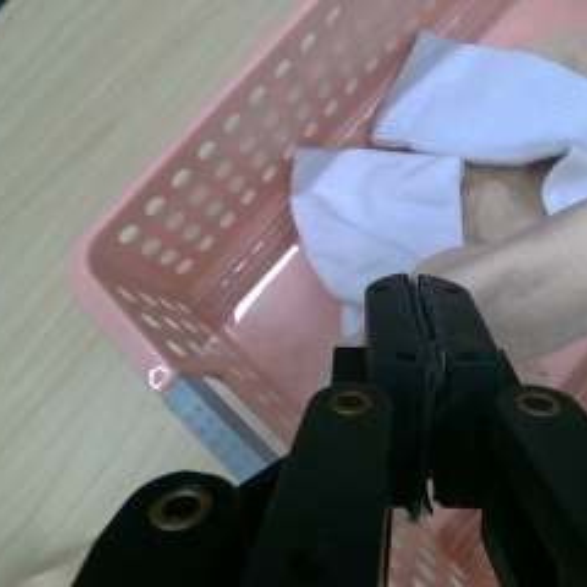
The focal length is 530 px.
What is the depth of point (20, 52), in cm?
31.5
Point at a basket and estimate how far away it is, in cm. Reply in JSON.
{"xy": [204, 294], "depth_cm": 26.9}
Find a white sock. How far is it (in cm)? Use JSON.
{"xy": [375, 199], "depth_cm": 24.7}
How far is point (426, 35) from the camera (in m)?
0.274
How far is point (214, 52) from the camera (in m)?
0.301
